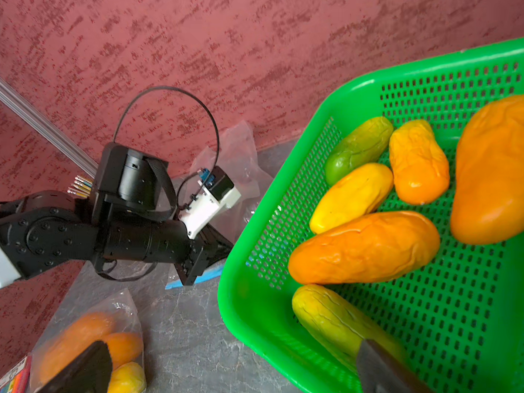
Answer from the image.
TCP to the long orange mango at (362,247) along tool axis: 14.4 centimetres
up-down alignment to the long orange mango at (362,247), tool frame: 4.8 centimetres down
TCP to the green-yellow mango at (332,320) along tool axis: 10.8 centimetres
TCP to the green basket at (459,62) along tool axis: 26.4 centimetres
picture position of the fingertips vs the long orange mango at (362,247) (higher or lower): lower
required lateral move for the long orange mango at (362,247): right
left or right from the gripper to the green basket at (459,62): right
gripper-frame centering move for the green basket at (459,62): 25.4 centimetres to the right; 10.6 centimetres up
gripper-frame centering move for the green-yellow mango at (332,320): 9.3 centimetres to the right; 10.1 centimetres down
